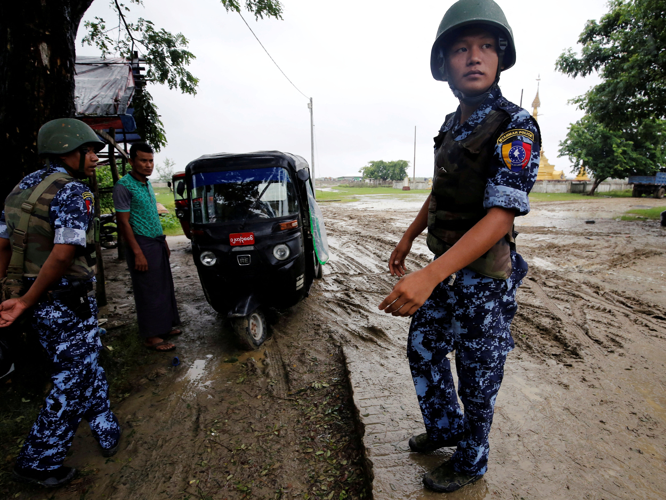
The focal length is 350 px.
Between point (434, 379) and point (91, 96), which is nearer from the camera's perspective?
point (434, 379)

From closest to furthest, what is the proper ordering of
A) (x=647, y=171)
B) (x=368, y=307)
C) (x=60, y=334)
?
(x=60, y=334)
(x=368, y=307)
(x=647, y=171)

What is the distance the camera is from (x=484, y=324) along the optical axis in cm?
157

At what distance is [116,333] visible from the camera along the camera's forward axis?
4.29 metres

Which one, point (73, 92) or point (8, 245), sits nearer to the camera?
point (8, 245)

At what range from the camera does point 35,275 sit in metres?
1.99

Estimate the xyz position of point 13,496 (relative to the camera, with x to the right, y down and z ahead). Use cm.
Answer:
(-197, 152, 208)

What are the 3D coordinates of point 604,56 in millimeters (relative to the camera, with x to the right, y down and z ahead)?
(9431, -6732, 12598)

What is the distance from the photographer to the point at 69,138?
2.09 metres

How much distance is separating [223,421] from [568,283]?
536 centimetres

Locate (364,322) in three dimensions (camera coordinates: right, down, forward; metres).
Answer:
(0.39, 0.90, 4.39)

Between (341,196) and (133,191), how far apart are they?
2771 centimetres

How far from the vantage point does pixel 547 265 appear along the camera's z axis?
657 centimetres

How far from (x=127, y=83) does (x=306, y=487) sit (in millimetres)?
6759

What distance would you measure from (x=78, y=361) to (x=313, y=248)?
2.90 meters

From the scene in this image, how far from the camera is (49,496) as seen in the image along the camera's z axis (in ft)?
6.83

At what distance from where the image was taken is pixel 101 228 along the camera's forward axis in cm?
953

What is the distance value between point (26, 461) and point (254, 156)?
10.4 ft

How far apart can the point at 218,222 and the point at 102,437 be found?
2143 mm

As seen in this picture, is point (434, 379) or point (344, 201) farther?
point (344, 201)

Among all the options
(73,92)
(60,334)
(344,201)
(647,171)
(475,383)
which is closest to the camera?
(475,383)

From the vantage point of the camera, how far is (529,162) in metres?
1.38

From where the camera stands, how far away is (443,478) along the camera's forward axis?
1.81 meters
